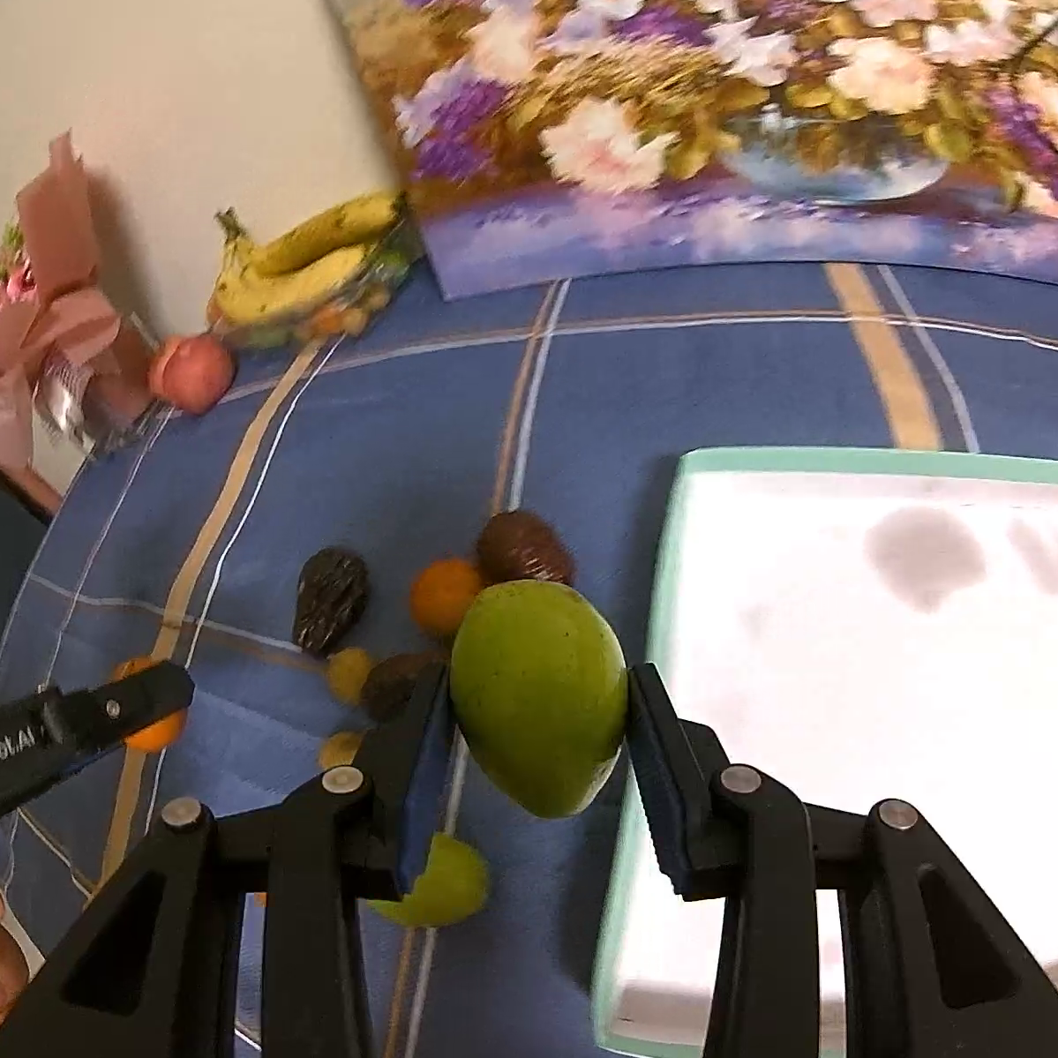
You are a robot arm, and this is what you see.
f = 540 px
Taking the top-left corner as the origin, which would have the minimum y pixel coordinate, the flower painting or the green fruit seen at (538, 664)?
Answer: the flower painting
Would a line sliding down from the top of the photo reach the flower painting before the green fruit seen at (538, 664)?
Answer: yes
